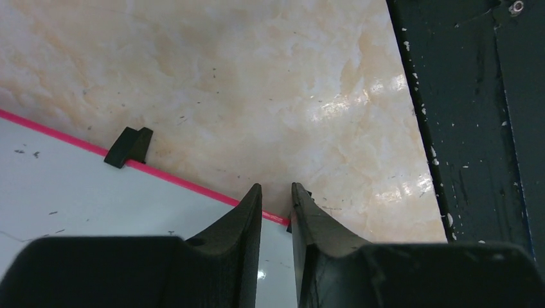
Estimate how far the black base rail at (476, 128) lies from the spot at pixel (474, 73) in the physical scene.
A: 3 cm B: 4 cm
B
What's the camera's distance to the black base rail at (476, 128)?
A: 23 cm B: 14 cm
A
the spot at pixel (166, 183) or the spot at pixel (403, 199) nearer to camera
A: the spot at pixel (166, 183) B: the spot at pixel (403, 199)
A
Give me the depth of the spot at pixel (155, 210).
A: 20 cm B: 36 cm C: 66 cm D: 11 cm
A
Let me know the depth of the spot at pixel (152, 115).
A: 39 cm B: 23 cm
B
